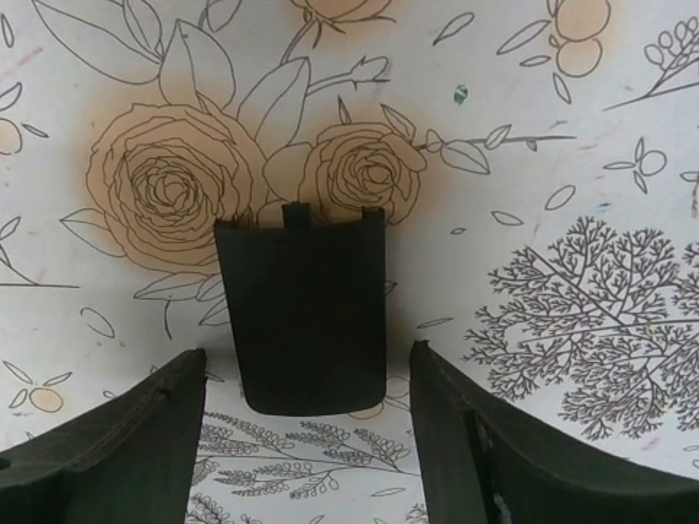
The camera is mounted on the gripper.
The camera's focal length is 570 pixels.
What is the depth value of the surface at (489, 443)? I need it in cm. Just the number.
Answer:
8.7
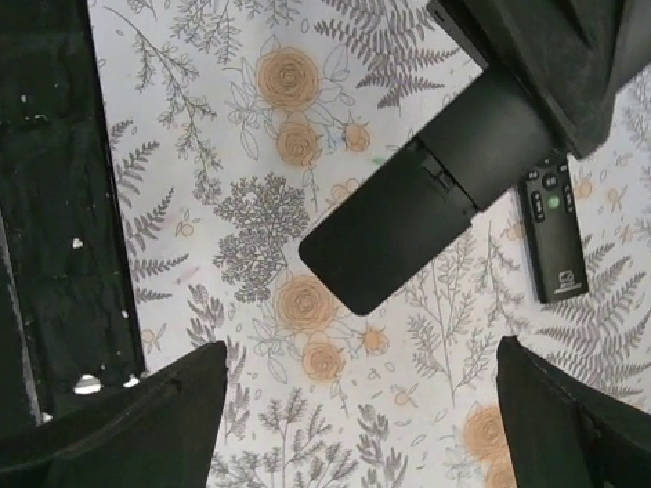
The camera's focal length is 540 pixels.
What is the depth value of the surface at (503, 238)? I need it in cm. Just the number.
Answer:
38.6
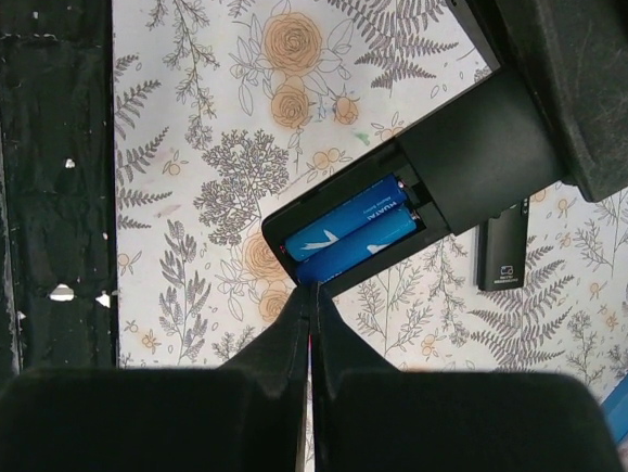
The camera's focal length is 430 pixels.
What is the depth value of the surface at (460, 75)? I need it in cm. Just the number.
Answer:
31.2
